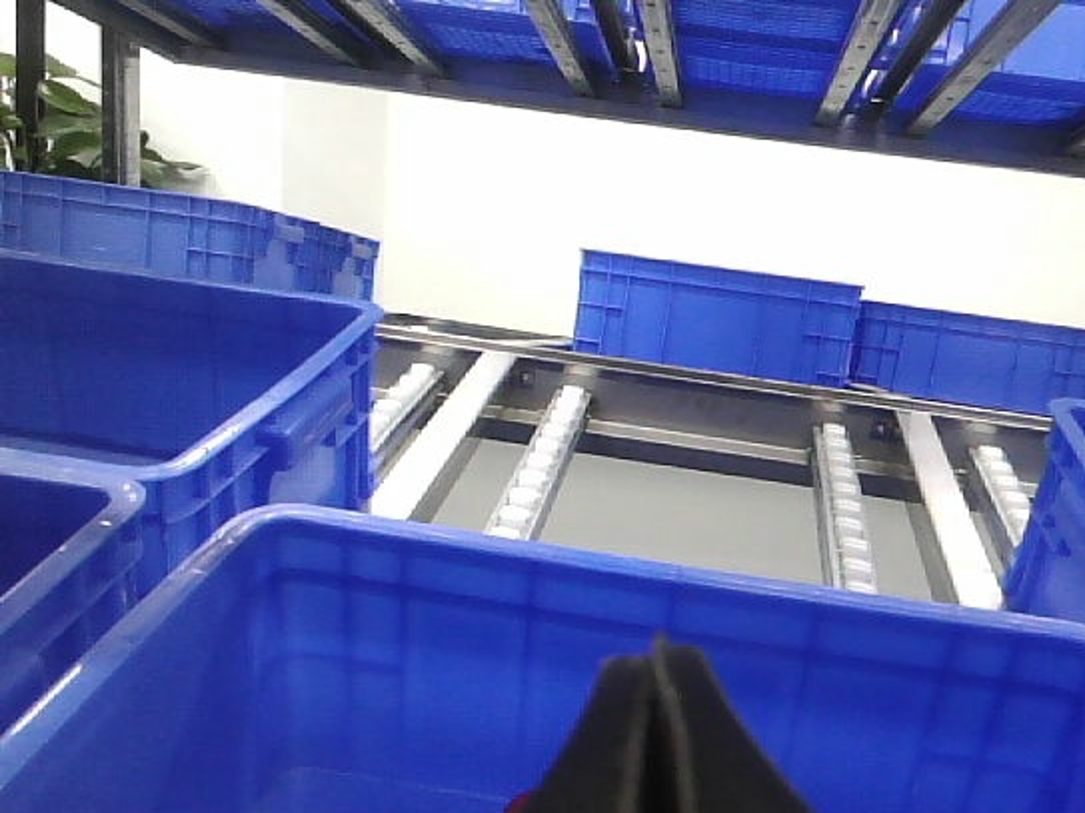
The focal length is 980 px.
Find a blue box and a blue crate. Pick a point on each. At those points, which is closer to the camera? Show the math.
Blue box: pixel (308, 728), depth: about 51.8 cm
Blue crate: pixel (756, 324), depth: about 138.5 cm
Comparison: 51.8 < 138.5
Answer: blue box
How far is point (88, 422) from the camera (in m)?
0.823
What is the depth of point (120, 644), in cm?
37.5
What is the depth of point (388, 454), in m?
0.933
